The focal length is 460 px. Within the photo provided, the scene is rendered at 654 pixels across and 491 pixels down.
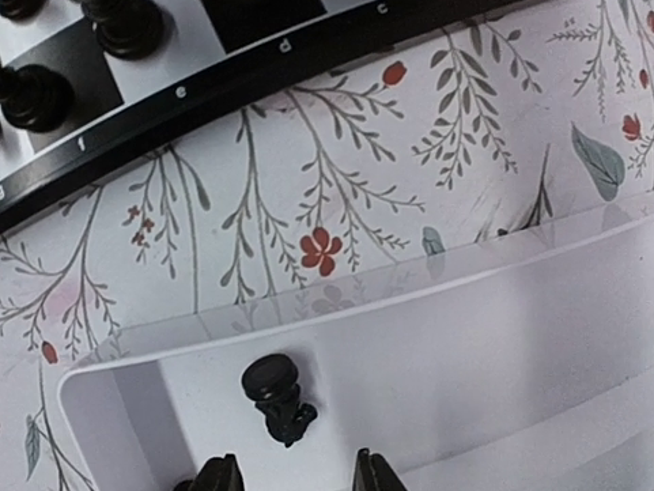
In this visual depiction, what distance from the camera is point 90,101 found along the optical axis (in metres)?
0.115

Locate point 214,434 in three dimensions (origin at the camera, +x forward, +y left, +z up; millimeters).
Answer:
(148, 38, -65)

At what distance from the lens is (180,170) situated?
137 mm

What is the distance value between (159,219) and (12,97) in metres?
0.059

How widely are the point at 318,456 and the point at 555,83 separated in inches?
6.31

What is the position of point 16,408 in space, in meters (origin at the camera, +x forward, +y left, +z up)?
(0.137, 0.113, -0.061)

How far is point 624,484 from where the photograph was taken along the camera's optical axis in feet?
0.585

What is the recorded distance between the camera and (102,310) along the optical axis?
0.139 metres

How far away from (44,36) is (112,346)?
0.096 metres

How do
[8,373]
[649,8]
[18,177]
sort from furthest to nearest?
[649,8] > [8,373] > [18,177]

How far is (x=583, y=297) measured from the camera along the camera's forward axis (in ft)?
0.534

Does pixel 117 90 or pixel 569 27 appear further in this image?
pixel 569 27

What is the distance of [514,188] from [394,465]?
0.109 m

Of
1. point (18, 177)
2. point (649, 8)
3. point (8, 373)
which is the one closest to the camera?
point (18, 177)

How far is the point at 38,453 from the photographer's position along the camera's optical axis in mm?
140

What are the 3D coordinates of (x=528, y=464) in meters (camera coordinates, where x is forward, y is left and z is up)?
(0.144, -0.073, -0.078)

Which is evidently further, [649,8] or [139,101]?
[649,8]

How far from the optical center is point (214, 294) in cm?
14.3

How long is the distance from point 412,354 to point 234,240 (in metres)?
0.071

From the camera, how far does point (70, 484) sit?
0.143 meters

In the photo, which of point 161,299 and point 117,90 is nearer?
point 117,90

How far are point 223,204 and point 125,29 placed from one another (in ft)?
0.199

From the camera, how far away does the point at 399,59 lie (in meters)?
0.143
